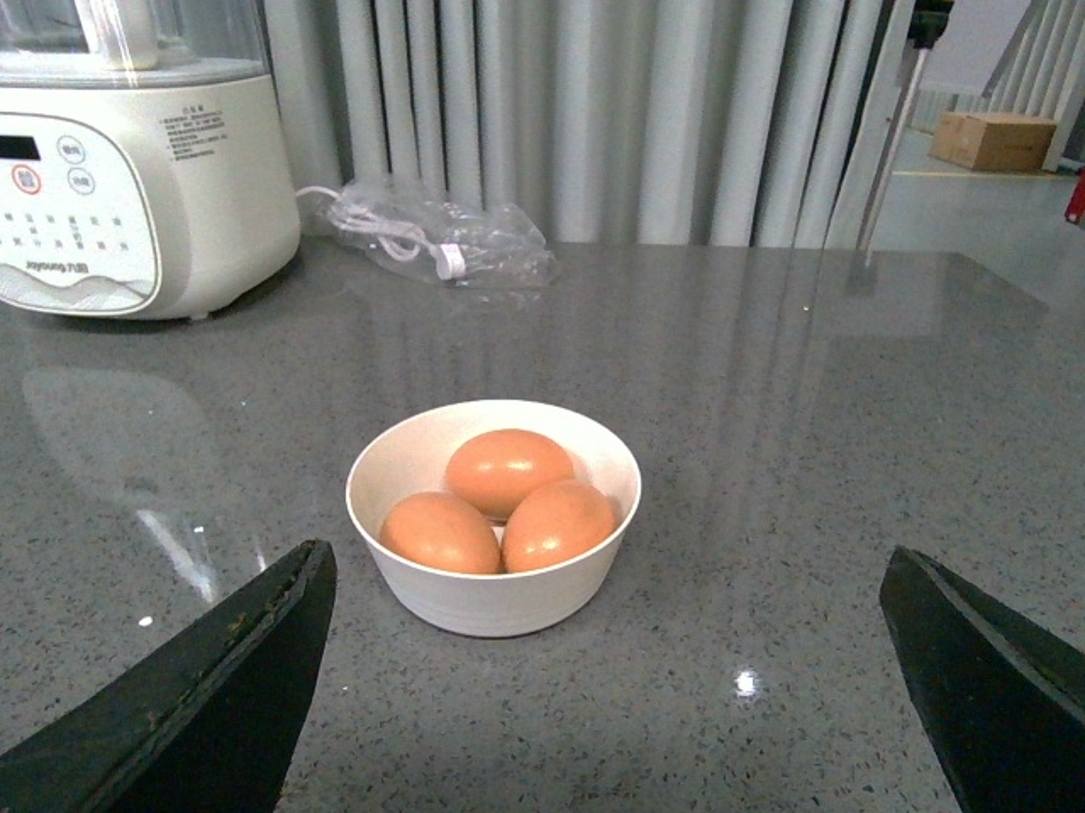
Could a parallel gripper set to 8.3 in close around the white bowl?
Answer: yes
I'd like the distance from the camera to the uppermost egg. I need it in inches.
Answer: approximately 11.6 in
